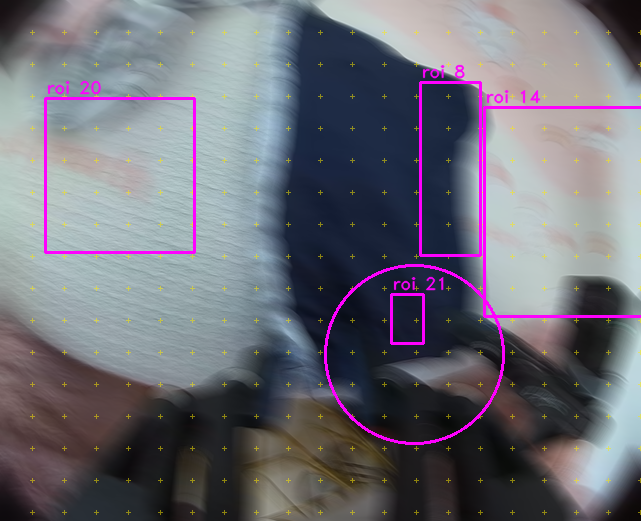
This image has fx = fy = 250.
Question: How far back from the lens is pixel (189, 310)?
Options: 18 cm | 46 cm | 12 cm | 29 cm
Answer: 12 cm

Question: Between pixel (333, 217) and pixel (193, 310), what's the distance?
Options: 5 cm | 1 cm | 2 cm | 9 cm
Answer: 9 cm

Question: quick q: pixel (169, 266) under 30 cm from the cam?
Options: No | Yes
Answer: Yes

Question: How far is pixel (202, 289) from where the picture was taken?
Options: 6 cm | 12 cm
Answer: 12 cm

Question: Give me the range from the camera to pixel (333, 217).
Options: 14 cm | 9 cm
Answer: 14 cm

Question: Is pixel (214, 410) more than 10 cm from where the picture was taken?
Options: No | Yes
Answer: No

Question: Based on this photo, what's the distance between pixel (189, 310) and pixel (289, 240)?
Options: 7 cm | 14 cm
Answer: 7 cm

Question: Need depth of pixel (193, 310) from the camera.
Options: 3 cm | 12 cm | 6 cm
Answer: 12 cm

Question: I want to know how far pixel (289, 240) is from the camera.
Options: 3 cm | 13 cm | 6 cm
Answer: 13 cm

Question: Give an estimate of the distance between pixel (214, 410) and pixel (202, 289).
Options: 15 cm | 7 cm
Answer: 7 cm

